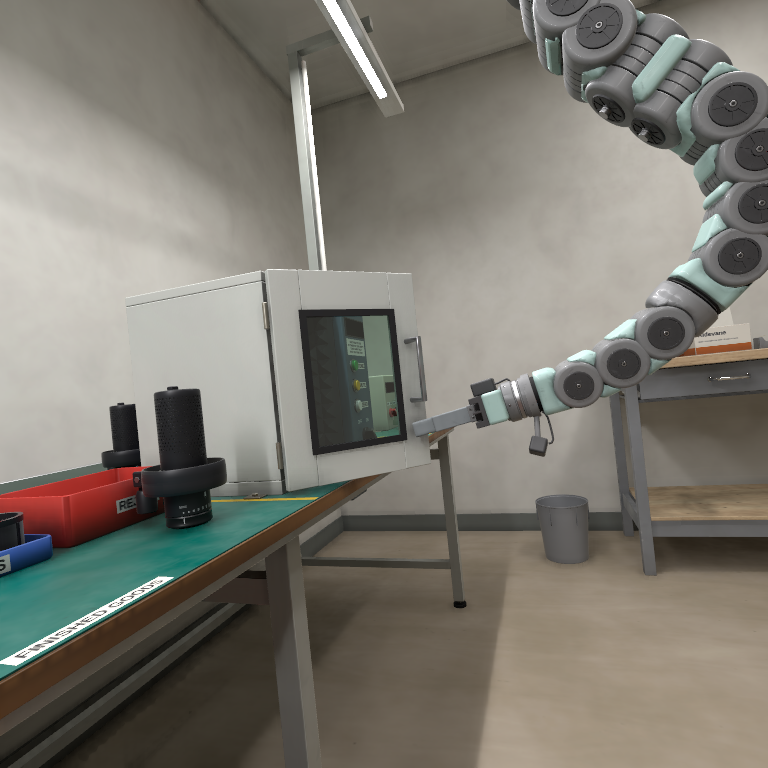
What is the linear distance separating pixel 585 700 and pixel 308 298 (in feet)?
4.297

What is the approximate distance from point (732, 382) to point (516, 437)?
109.8cm

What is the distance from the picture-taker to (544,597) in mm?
1888

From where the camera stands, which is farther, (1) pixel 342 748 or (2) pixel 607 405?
(2) pixel 607 405

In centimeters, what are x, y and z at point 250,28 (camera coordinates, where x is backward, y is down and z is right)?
(-236.3, -177.5, -66.7)

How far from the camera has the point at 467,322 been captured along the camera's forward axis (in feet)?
9.190

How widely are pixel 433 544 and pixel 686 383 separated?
1.494 meters

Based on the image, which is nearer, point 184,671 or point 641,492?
point 184,671

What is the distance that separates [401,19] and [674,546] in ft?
9.643

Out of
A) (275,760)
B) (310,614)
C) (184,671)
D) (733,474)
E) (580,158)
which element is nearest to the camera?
(275,760)

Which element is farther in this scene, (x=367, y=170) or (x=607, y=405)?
(x=367, y=170)

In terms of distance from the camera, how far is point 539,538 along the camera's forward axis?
2.566 m

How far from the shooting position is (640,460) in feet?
6.518

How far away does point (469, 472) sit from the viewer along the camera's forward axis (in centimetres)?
281.7

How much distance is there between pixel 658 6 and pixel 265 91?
2132mm

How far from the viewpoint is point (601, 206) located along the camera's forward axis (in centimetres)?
256.2

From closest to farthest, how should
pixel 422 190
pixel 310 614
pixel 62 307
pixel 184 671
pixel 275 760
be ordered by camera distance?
1. pixel 275 760
2. pixel 62 307
3. pixel 184 671
4. pixel 310 614
5. pixel 422 190

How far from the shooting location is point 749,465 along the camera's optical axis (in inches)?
93.63

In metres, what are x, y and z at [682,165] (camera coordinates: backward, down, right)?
(-2.440, -1.127, 1.539)

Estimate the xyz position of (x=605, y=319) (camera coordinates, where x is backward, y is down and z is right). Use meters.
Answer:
(-2.569, -0.350, 1.202)

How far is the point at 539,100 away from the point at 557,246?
82.6cm

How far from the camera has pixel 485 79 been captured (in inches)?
107.78

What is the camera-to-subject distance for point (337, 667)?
1.551 metres
